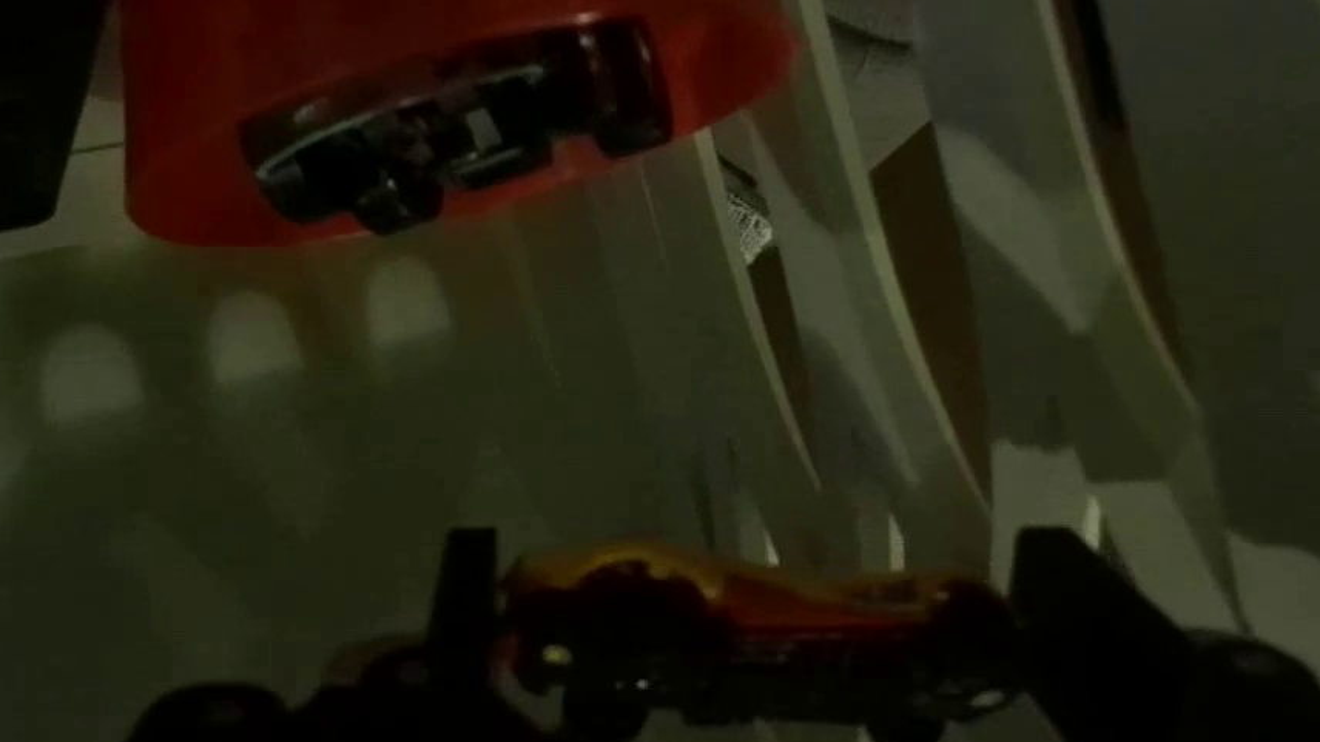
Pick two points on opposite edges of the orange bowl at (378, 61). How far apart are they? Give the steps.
Real size ≈ 11.1 cm
Edges: (124, 61), (787, 61)
Apparent size = 787 − 124 = 663 px
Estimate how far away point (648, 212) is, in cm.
31.9
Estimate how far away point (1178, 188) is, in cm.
15.5
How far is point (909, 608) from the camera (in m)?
0.150
